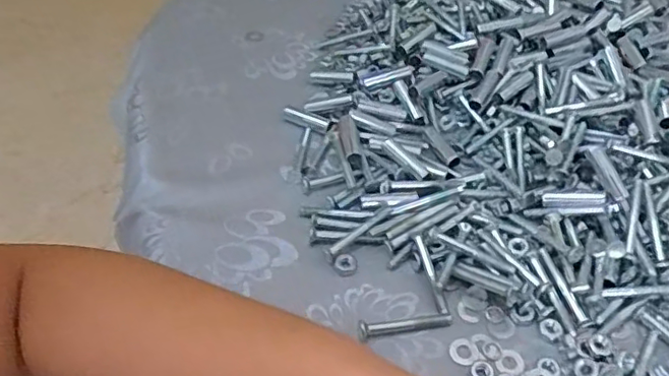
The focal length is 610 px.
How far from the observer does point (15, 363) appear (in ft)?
1.098

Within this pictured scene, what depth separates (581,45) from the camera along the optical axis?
0.516 meters

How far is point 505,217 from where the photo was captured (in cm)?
41.1

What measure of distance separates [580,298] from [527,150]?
13.0 centimetres

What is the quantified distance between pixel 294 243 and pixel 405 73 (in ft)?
0.604

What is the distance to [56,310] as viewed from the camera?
313 mm

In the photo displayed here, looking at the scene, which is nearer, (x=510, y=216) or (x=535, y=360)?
(x=535, y=360)

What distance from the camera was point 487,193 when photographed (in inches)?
16.66

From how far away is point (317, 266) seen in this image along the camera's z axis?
383mm

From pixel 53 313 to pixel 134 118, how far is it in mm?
214

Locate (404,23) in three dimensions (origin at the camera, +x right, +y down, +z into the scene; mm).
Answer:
(62, -146, 539)

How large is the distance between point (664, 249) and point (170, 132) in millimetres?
357

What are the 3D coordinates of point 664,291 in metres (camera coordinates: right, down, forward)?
(0.199, 0.062, 0.366)

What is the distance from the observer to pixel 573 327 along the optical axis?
35.4 centimetres

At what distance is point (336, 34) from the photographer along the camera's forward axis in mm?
553

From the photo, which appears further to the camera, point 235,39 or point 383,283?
point 235,39

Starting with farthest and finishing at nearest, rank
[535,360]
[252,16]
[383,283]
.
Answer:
[252,16] → [383,283] → [535,360]

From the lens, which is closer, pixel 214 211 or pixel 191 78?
pixel 214 211

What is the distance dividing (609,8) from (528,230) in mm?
264

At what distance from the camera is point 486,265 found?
371mm

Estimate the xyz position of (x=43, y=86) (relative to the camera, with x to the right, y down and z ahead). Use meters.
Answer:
(-0.777, -0.270, 1.620)

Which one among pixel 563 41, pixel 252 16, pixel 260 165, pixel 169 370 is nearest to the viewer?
pixel 169 370

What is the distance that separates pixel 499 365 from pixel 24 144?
1.565m
